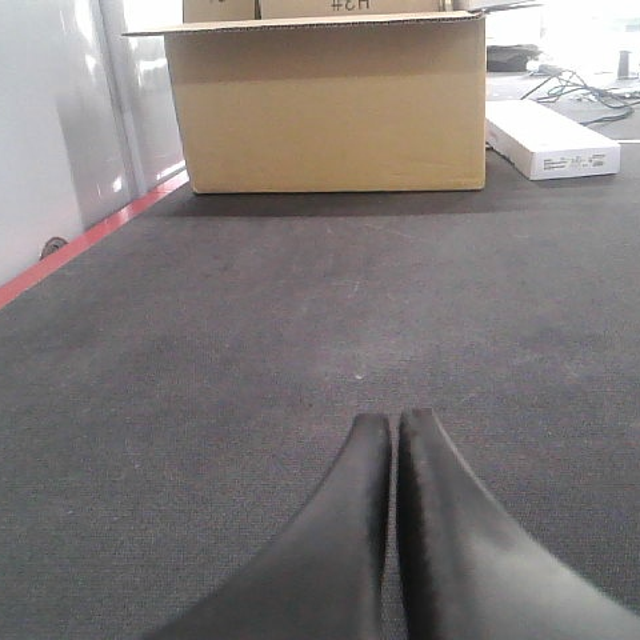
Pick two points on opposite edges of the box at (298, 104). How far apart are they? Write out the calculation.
Physical size ≈ 44.7 cm
Opposite edges: (176, 108), (483, 99)
Size in pixels = √((483 - 176)² + (108 - 99)²) = 307 px
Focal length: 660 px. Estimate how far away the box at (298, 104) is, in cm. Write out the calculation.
Distance from the camera = focal length × physical size / size in pixels = 660 × 44.7 / 307 = 96.1 cm
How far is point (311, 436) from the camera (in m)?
0.424
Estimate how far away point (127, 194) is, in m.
1.069
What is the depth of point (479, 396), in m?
0.458
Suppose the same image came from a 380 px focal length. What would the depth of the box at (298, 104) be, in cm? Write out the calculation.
Distance from the camera = focal length × physical size / size in pixels = 380 × 44.7 / 307 = 55.3 cm
